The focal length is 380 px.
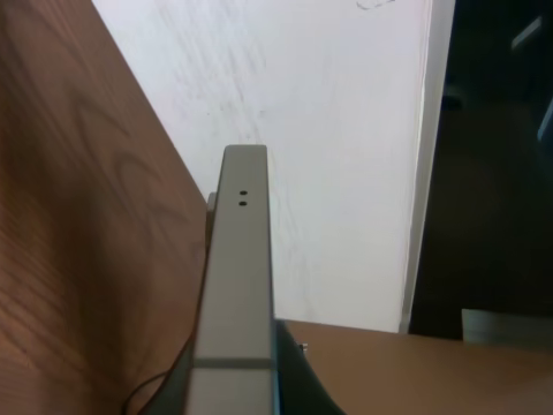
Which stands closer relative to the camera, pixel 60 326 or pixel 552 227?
pixel 60 326

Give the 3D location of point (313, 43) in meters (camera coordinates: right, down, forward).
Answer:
(0.039, -0.177, 0.406)

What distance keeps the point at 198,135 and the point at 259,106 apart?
0.115 metres

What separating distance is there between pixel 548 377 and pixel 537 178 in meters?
0.469

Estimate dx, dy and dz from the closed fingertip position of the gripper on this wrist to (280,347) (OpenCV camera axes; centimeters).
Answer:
(0.8, -0.6, -1.9)

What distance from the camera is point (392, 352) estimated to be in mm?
1025

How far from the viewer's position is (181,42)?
427mm

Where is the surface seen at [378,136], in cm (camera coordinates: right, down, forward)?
(13.3, -9.4, 50.5)

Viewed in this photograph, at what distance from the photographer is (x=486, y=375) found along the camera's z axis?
94.5cm

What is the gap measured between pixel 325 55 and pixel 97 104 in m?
0.264

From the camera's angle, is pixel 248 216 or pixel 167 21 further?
pixel 167 21

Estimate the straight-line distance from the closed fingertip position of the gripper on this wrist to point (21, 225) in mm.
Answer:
334

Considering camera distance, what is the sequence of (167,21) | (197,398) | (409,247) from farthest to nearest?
1. (409,247)
2. (167,21)
3. (197,398)

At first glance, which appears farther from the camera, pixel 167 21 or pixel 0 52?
pixel 167 21

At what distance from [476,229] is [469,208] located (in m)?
0.057

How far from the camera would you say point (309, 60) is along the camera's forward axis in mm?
424

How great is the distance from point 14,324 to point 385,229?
1.855 feet

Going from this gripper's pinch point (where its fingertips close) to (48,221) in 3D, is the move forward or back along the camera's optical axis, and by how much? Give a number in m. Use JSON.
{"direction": "forward", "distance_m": 0.269}

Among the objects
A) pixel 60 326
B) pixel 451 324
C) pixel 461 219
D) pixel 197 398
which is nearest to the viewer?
pixel 197 398

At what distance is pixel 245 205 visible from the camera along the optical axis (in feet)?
0.339

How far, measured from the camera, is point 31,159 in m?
0.341

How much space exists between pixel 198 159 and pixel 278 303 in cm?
59.8

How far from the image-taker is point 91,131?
41.2 centimetres

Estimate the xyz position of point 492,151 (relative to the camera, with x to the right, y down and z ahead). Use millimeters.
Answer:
(496, -129, 895)

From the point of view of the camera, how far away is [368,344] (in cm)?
105.3

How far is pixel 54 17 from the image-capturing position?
356 mm

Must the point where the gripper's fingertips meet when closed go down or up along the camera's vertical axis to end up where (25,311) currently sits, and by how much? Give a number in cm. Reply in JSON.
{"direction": "down", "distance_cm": 6.7}
